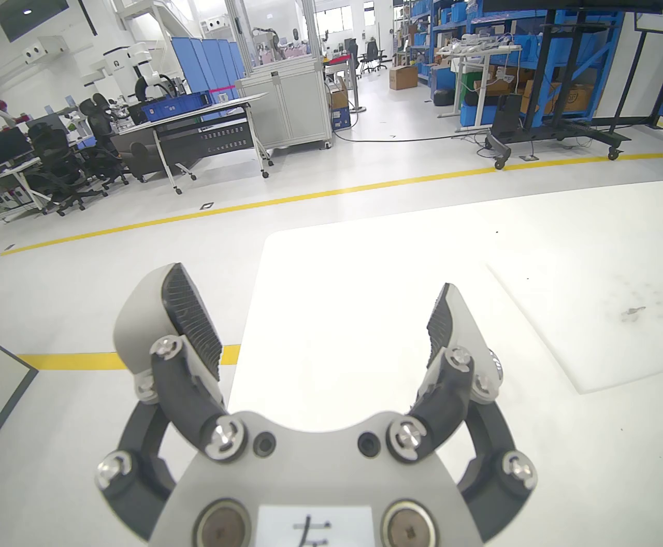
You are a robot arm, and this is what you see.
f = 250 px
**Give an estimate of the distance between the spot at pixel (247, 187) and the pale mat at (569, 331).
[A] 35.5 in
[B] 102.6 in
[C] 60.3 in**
B

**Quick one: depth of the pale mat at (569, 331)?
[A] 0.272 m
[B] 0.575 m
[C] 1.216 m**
A

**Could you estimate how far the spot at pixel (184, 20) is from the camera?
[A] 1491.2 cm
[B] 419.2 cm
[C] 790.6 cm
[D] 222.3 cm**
B

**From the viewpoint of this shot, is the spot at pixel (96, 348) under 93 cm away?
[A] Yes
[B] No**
B

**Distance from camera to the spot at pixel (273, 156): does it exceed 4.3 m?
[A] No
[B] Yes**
A

